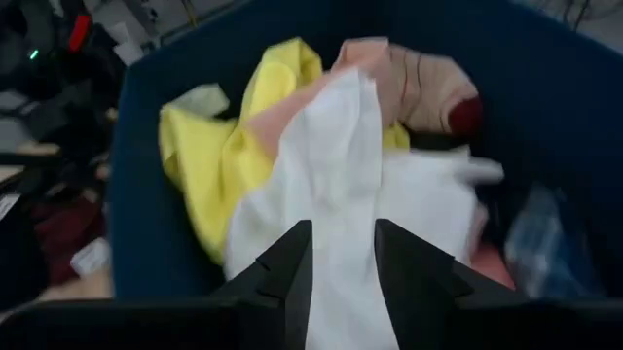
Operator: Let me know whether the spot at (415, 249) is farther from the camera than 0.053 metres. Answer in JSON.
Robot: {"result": true}
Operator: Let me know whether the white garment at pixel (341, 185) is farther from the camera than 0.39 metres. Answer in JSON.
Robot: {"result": false}
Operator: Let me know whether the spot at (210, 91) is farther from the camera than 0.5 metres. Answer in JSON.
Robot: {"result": false}
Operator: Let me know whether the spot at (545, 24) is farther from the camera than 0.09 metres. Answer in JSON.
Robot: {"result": true}
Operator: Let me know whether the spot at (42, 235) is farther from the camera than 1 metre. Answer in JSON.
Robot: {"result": false}
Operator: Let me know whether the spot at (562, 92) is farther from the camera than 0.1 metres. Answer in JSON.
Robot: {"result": true}
